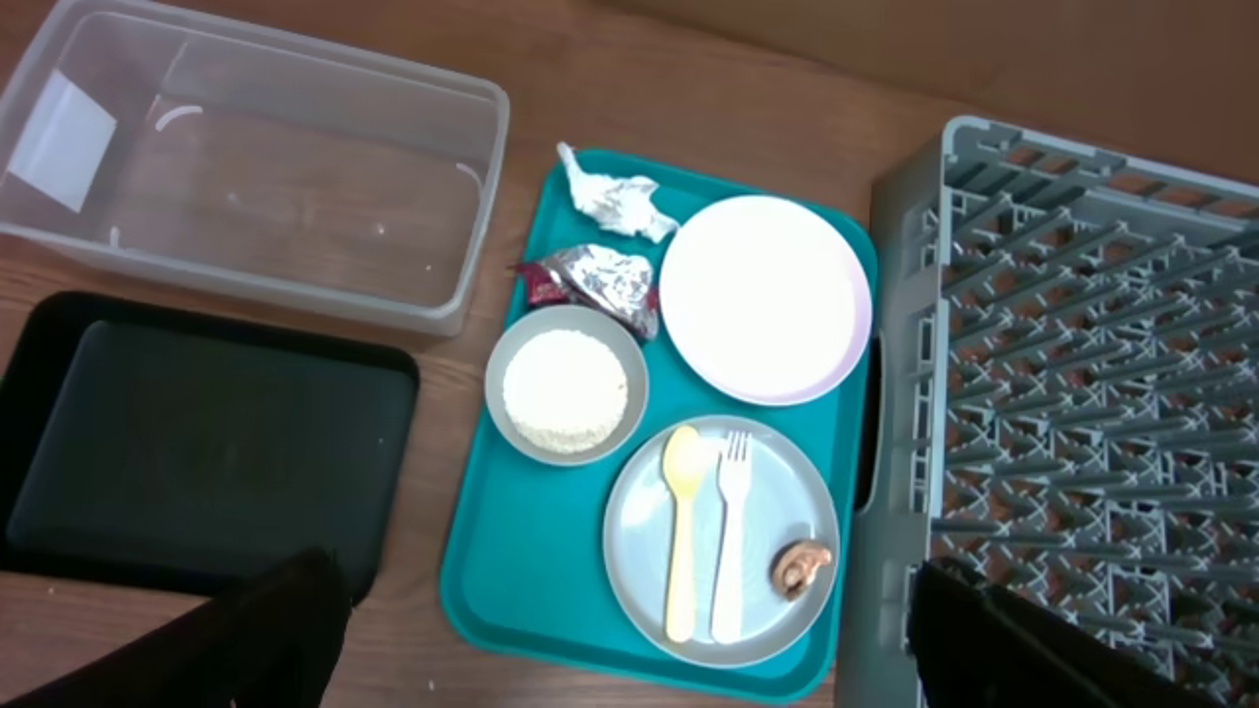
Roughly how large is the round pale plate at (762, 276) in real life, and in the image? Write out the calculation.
Actual span ~ 18.3 cm
Edges: (661, 299), (870, 299)
Span in pixels = 870 - 661 = 209 px
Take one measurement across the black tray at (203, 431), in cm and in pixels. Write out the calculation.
Actual span ~ 19.6 cm
Edges: (172, 589), (221, 320)
Span in pixels = sqrt((221 - 172)**2 + (589 - 320)**2) = 273 px
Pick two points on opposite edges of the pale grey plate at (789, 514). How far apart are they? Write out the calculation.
Actual span ~ 18.9 cm
Edges: (720, 415), (720, 667)
Span in pixels = 667 - 415 = 252 px
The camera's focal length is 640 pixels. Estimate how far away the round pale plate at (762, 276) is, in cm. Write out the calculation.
Distance = focal length * actual span / span in pixels = 640 * 18.3 / 209 = 56.0 cm
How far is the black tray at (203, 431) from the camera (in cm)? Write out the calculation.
Distance = focal length * actual span / span in pixels = 640 * 19.6 / 273 = 45.9 cm
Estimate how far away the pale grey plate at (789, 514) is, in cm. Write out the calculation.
Distance = focal length * actual span / span in pixels = 640 * 18.9 / 252 = 48.0 cm
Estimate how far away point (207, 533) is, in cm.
45.5
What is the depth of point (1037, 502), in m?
0.533
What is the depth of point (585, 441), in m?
0.496
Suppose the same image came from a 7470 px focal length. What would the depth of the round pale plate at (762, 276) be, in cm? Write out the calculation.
Distance = focal length * actual span / span in pixels = 7470 * 18.3 / 209 = 654.1 cm
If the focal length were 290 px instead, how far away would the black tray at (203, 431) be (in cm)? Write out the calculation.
Distance = focal length * actual span / span in pixels = 290 * 19.6 / 273 = 20.8 cm
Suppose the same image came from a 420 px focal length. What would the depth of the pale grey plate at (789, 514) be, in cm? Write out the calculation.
Distance = focal length * actual span / span in pixels = 420 * 18.9 / 252 = 31.5 cm
